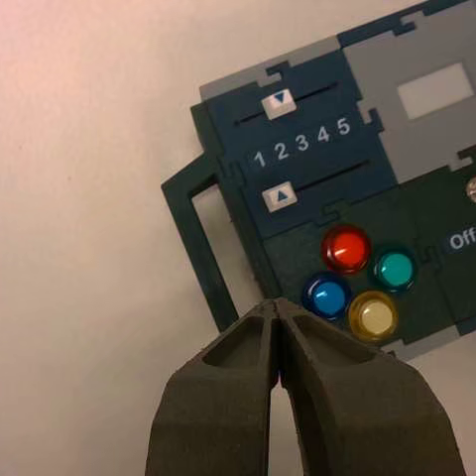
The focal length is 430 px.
A gripper closing on the red button at <345, 247> needs an opening of about 0.030 metres.
